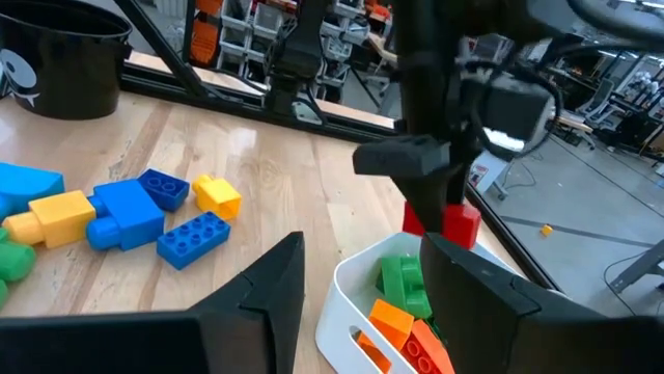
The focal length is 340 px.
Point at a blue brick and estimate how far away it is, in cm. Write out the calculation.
Pixel: (185, 243)
Opposite edges: (163, 258), (221, 220)
Span in the image = √((221 - 163)² + (258 - 220)²) = 69 px
True span ≈ 6.4 cm
Depth = focal length × true span / span in the image = 340 × 6.4 / 69 = 31.5 cm
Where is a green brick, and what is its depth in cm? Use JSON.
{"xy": [17, 254], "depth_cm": 25.0}
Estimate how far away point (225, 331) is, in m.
0.04
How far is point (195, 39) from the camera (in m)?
2.21
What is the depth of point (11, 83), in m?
0.39
